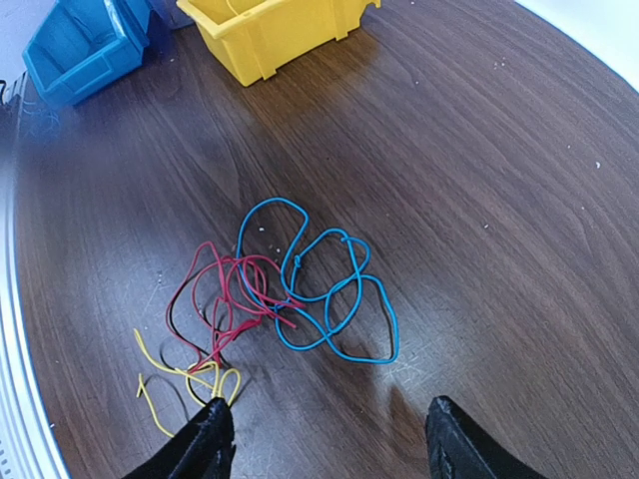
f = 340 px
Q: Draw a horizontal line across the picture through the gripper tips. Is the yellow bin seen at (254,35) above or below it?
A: above
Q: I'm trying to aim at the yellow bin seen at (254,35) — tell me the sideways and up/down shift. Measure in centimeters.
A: left: 6.5, up: 14.7
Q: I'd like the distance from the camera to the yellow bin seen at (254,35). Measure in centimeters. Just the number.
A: 25.9
